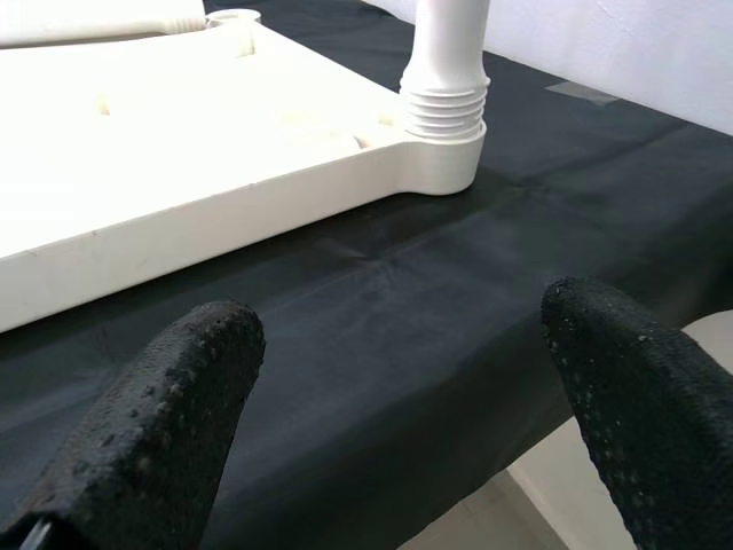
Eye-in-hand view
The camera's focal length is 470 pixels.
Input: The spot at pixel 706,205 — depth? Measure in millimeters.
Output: 304
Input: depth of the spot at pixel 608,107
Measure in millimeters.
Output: 450
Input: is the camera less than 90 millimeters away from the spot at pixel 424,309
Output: No
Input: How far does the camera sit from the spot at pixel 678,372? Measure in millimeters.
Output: 65
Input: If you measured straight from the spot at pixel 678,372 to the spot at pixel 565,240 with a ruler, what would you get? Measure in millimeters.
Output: 218
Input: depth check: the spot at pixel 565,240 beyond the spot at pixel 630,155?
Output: No
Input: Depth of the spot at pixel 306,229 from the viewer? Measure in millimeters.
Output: 277
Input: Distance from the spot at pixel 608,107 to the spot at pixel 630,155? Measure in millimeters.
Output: 117
